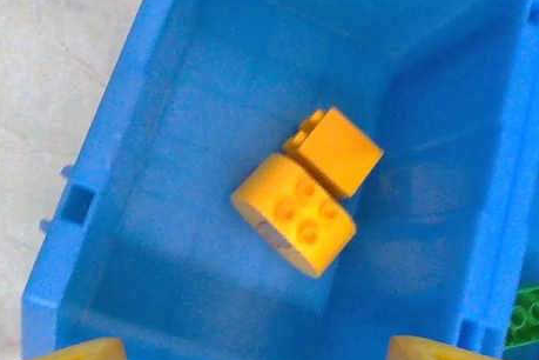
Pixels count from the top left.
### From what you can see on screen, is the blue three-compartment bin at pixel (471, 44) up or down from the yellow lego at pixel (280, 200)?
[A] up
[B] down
[A]

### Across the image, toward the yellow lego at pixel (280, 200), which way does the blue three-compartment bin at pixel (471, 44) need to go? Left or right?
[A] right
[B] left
[B]

